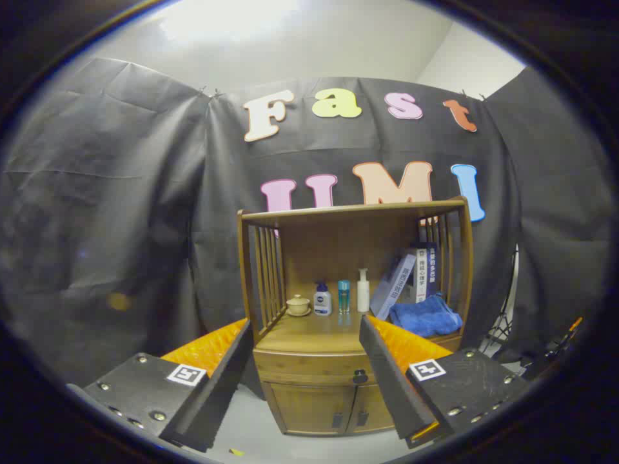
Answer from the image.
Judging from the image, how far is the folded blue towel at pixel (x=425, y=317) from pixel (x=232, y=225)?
roughly 82.2 centimeters
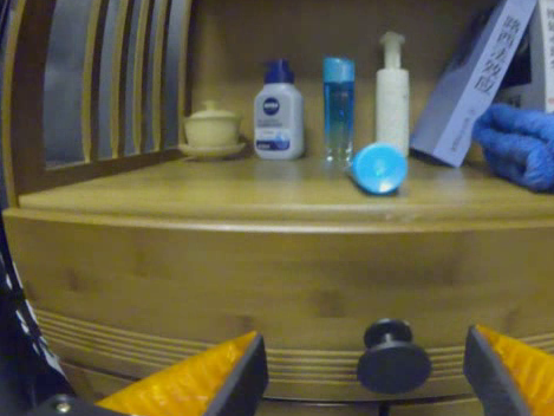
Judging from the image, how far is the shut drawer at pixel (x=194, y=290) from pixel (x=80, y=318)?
roughly 10.4 centimeters
